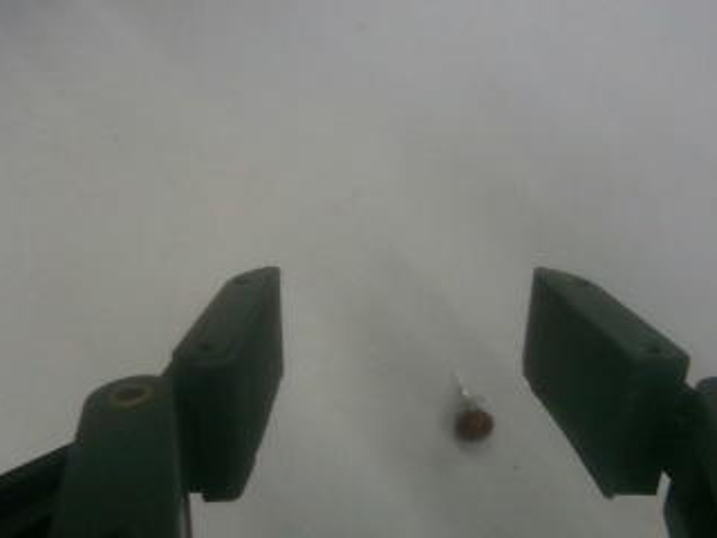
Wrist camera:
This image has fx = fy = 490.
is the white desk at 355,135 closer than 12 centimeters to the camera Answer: nope
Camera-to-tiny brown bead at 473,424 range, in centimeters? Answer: 14.1 centimeters
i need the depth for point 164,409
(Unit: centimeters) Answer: 6.4 centimeters
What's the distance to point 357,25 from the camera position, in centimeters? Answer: 19.9 centimeters
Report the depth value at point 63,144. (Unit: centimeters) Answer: 18.7 centimeters
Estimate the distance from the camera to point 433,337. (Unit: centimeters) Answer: 15.5 centimeters
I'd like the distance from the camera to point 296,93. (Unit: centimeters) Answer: 18.9 centimeters
